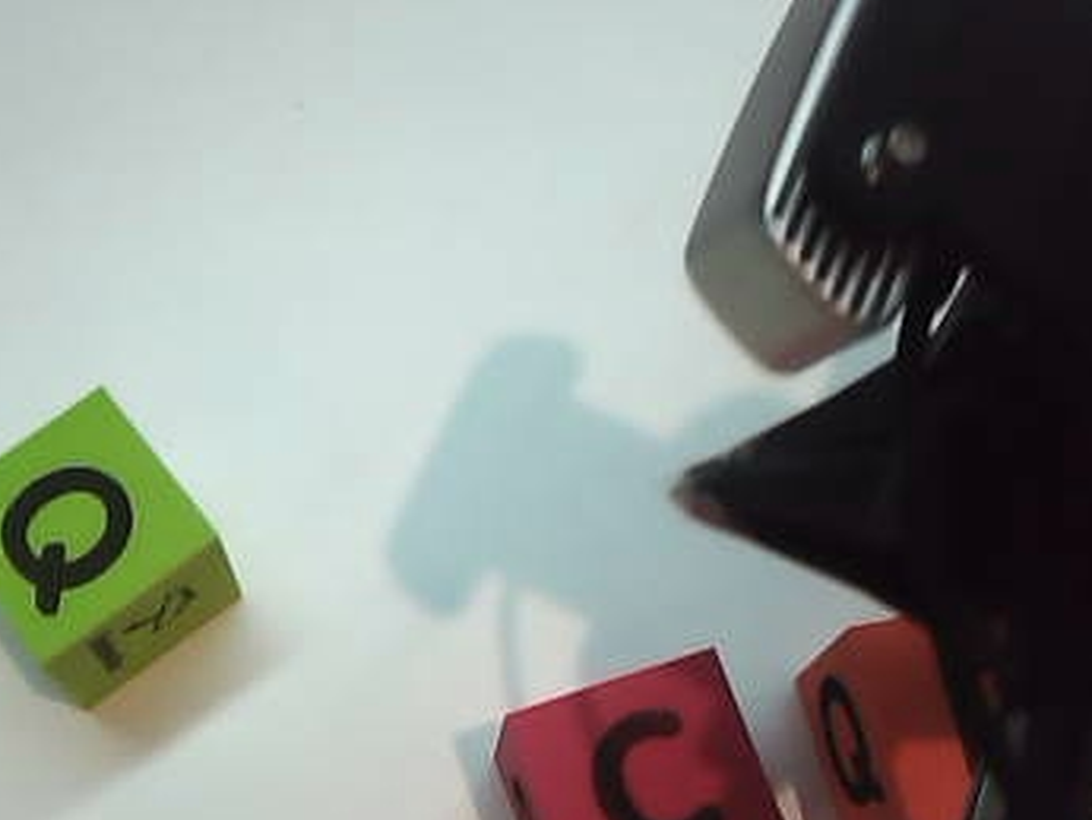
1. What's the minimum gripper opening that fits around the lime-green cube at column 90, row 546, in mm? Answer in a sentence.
The lime-green cube at column 90, row 546 measures 50 millimetres across.
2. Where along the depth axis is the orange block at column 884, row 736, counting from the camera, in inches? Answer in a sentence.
The camera sees the orange block at column 884, row 736 at a depth of 12.6 inches.
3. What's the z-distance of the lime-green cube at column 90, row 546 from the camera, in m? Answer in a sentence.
Seen from the camera, the lime-green cube at column 90, row 546 lies at a depth of 0.341 metres.
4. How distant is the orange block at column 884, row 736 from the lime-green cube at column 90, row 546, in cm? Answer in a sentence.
The segment joining the lime-green cube at column 90, row 546 and the orange block at column 884, row 736 has a length of 18.7 centimetres.
